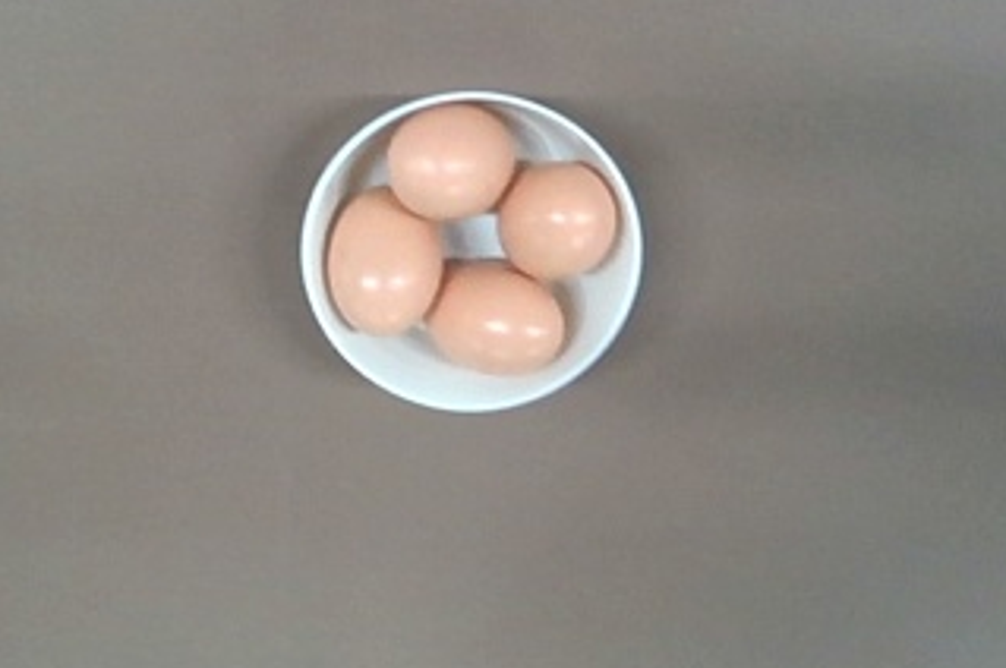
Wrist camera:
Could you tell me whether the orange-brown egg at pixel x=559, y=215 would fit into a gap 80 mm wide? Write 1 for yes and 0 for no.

1

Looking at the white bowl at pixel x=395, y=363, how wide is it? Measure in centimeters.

12.3 cm

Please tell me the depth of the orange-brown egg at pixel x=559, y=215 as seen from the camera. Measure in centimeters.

I'd say 43.1 cm.

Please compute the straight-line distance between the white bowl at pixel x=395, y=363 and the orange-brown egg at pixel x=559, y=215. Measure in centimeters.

Straight line: 8.6 cm.

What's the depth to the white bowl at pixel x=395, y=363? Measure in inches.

The white bowl at pixel x=395, y=363 sits about 18.3 in away.

